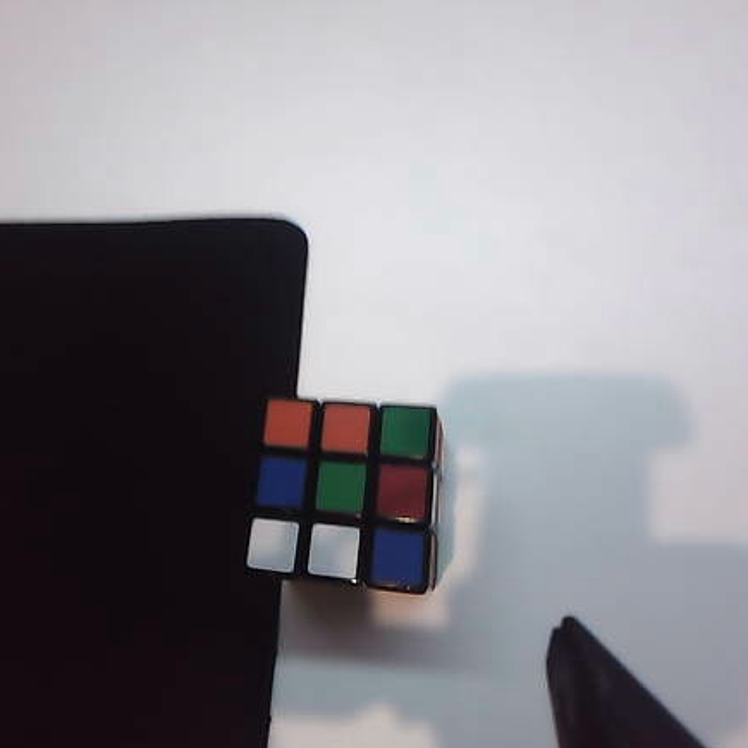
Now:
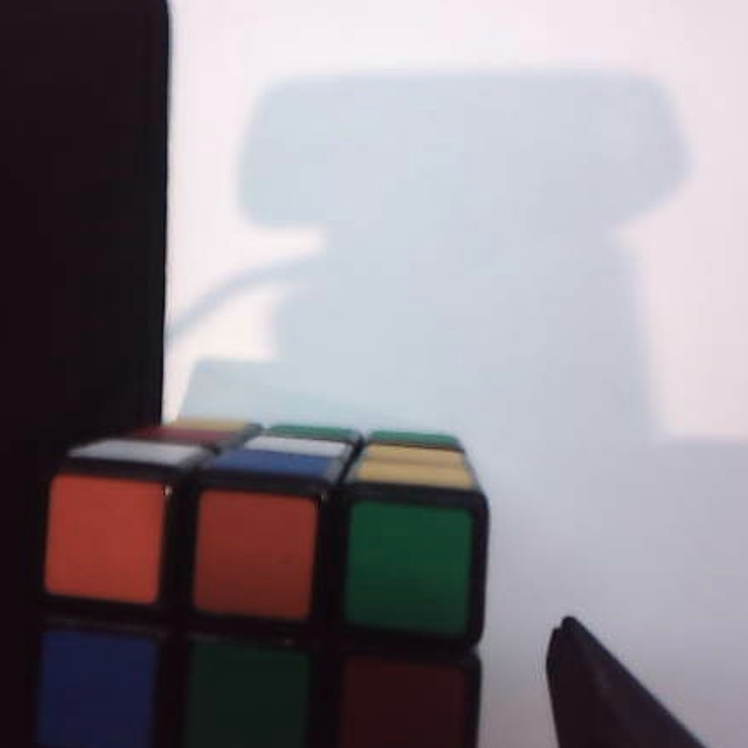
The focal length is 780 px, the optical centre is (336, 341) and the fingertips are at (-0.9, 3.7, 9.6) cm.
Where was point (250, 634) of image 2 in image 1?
[343, 458]
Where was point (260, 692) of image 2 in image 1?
[346, 481]
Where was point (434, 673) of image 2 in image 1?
[414, 470]
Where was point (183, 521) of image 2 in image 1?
[318, 416]
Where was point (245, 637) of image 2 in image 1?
[341, 460]
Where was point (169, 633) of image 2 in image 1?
[312, 459]
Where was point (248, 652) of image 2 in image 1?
[342, 465]
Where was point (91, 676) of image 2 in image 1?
[280, 476]
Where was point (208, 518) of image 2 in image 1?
[328, 415]
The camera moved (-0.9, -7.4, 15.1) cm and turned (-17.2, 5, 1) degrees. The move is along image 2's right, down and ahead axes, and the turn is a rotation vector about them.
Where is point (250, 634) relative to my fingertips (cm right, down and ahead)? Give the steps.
In image 1: (343, 458)
Lens distortion: small
Without the rotation = (343, 458) rotated by (17.2, -5, -1) degrees = (274, 222)
Shift in y = 222 - 634 = -412 px
Pixels from centre = 222 - 341 = -119 px
Depth = (focal length · move down - pixels from centre · move ahead) / shift = (780 · (-7.4) - (-119) · 15.1) / (-412) = (-5772 - (-1796.9)) / (-412) = -3975.1 / (-412) = 9.6 cm
Right of the camera = (x - centre x) · depth / focal length = (250 - 336) · 9.6 / 780 = -1.1 cm
Down from the camera = (y - centre y) · depth / focal length = (634 - 341) · 9.6 / 780 = 3.6 cm
Offset = (right, down, depth) - fingertips = (-1.1, 3.6, 9.6) - (-0.9, 3.7, 9.6) = (-0.2, -0.1, 0.0) cm
Between the fingers? yes
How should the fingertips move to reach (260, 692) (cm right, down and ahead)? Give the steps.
In image 1: (346, 481)
Lens distortion: small
Without the rotation = (346, 481) rotated by (17.2, -5, -1) degrees = (278, 245)
Shift in y = 245 - 692 = -447 px
Pixels from centre = 245 - 341 = -96 px
Depth = (focal length · move down - pixels from centre · move ahead) / shift = (780 · (-7.4) - (-96) · 15.1) / (-447) = (-5772 - (-1449.6)) / (-447) = -4322.4 / (-447) = 9.7 cm
Right of the camera = (x - centre x) · depth / focal length = (260 - 336) · 9.7 / 780 = -0.9 cm
Down from the camera = (y - centre y) · depth / focal length = (692 - 341) · 9.7 / 780 = 4.4 cm
Offset = (right, down, depth) - fingertips = (-0.9, 4.4, 9.7) - (-0.9, 3.7, 9.6) = (0.0, 0.7, 0.1) cm
Between the fingers? yes
